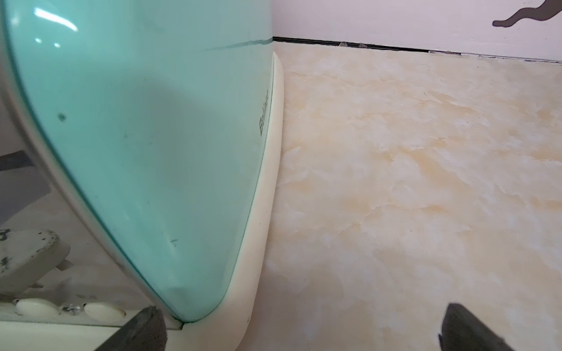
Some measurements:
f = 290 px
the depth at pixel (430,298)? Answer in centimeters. 17.4
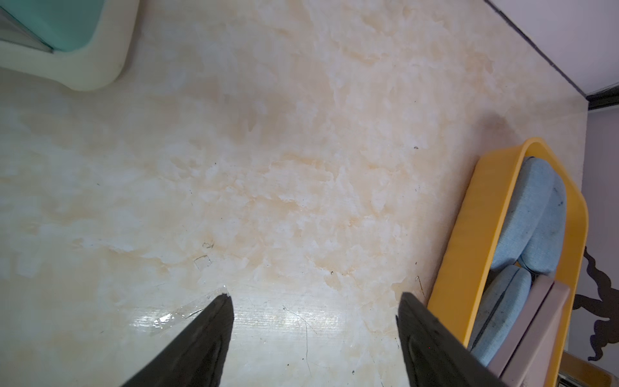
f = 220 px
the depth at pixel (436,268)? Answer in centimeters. 32.6
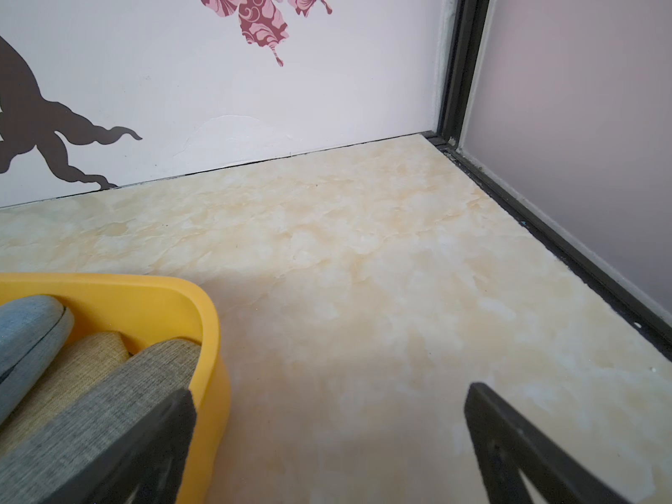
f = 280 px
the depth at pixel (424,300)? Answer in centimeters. 23.7
